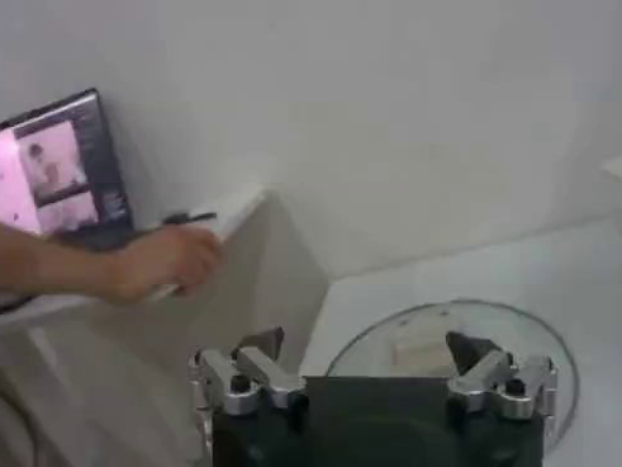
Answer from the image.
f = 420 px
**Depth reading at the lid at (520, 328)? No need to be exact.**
48 cm

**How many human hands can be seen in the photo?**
One human hand can be seen.

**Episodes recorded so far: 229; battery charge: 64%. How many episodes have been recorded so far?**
So far, 229 episodes have been recorded.

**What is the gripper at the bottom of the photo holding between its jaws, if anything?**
The gripper isn't holding anything between its jaws.

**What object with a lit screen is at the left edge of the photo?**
It is a laptop.

